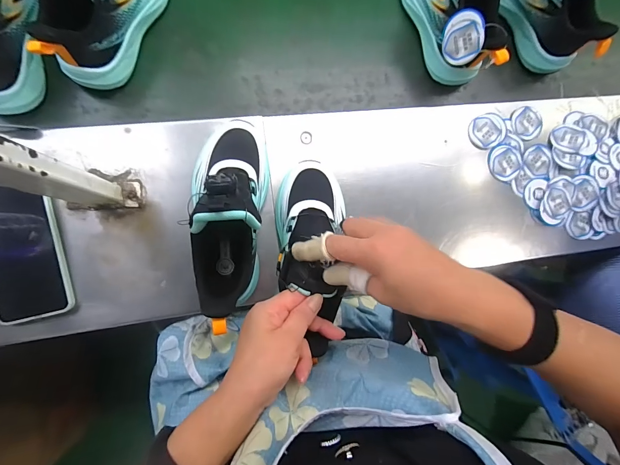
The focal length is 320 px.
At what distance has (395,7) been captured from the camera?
459mm

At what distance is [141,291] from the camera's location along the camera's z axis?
0.377m

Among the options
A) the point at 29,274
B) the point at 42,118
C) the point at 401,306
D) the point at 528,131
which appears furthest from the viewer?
the point at 528,131

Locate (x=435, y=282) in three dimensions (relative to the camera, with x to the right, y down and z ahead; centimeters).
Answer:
(9.5, 3.8, 23.7)

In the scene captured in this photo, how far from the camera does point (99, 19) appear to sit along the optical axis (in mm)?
329

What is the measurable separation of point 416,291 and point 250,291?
0.196 meters

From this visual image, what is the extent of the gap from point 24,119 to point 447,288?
1.671 feet

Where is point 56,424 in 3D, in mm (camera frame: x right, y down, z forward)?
(-592, 448, 738)

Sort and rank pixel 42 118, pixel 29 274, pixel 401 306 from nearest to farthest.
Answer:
pixel 401 306, pixel 29 274, pixel 42 118

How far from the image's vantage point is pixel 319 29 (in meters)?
0.449

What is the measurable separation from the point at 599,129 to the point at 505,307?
430 mm

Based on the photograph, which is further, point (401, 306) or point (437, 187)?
point (437, 187)

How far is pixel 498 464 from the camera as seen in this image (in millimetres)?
171

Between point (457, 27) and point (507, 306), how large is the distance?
1.152ft

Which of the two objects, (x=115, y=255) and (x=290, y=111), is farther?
(x=290, y=111)

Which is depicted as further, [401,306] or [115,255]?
[115,255]

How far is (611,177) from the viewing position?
0.465 m

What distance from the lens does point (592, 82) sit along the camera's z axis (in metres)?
0.503

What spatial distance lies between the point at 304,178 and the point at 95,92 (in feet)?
0.939

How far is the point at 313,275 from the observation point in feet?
0.991

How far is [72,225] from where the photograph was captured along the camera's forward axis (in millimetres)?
369

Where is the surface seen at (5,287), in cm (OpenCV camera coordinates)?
(-33.5, 6.1, 34.9)

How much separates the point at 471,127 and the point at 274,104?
0.283 m
